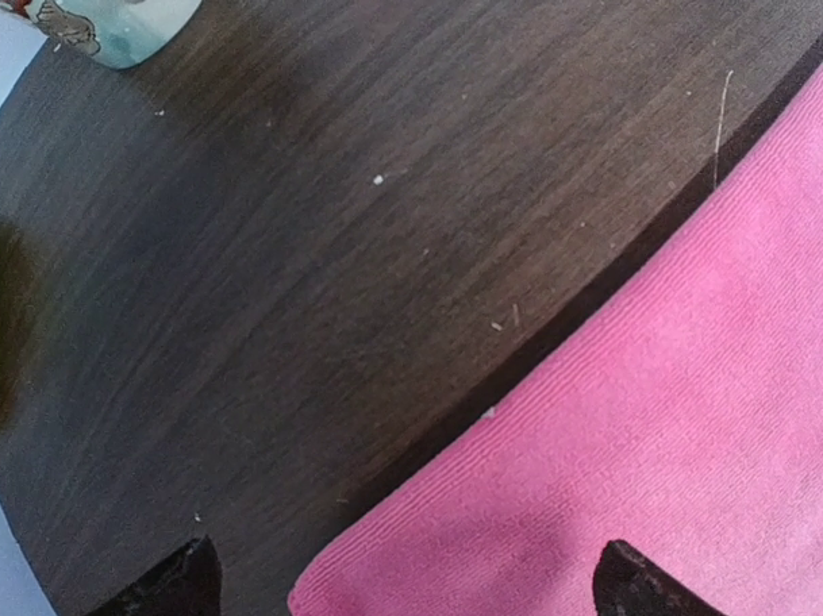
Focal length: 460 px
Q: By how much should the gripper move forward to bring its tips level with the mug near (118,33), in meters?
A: 0.119 m
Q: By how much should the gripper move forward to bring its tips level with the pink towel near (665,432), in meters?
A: 0.019 m
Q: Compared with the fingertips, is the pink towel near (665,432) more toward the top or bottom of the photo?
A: top
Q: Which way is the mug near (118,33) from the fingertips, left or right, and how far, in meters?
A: left: 0.127 m
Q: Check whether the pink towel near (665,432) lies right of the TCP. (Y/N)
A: Y
